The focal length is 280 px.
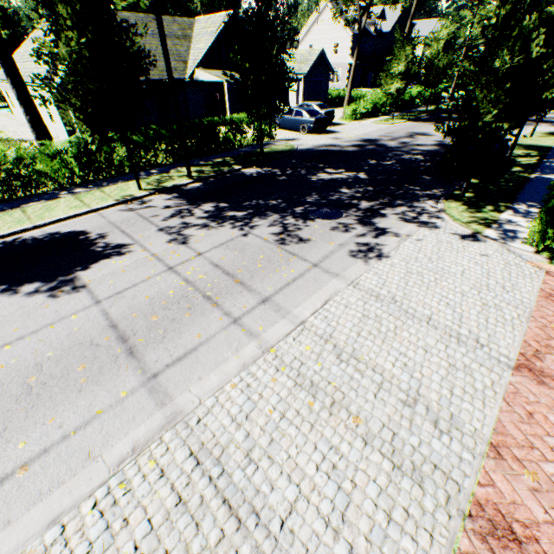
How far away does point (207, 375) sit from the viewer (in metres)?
4.68

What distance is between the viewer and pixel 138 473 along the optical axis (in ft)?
11.7

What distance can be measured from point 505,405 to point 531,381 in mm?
761

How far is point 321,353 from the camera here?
16.3 feet

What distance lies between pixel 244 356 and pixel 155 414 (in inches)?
63.8

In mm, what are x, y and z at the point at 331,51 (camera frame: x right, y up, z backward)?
(8667, 36124, -44375)

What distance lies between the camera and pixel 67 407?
14.0 ft

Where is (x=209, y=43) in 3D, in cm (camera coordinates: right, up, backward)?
(-554, 1928, -2289)

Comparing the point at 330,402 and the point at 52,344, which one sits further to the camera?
the point at 52,344

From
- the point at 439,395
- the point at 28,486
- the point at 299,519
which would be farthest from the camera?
the point at 439,395

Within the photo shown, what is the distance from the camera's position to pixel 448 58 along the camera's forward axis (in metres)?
26.5

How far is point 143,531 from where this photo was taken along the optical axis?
3100 mm

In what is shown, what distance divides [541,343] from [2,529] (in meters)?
8.42

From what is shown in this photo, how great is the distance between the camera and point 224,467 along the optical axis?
3.59 m

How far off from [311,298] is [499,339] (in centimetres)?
366

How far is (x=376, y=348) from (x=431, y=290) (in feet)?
7.70

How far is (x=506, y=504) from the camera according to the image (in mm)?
3260

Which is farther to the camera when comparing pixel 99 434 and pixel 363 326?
pixel 363 326

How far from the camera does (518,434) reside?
12.7 feet

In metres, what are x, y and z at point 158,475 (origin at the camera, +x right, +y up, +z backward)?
(-1.50, -2.53, -3.52)

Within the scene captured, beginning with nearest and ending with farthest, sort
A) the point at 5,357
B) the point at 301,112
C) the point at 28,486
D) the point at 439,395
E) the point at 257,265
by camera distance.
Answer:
1. the point at 28,486
2. the point at 439,395
3. the point at 5,357
4. the point at 257,265
5. the point at 301,112

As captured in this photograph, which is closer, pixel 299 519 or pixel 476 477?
pixel 299 519

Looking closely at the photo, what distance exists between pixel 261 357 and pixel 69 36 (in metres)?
9.83
